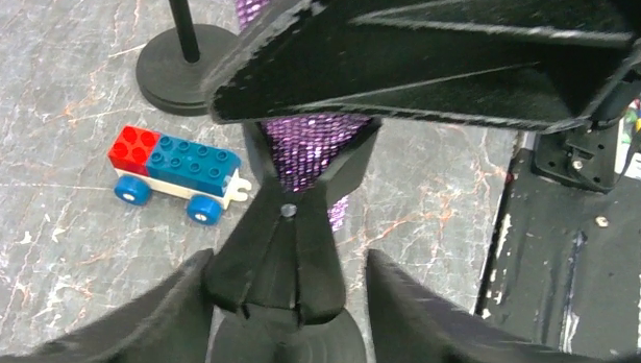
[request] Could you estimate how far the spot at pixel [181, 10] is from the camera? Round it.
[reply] 39 centimeters.
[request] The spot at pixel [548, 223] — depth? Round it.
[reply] 39 centimeters.
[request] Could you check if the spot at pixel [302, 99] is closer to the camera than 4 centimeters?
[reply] No.
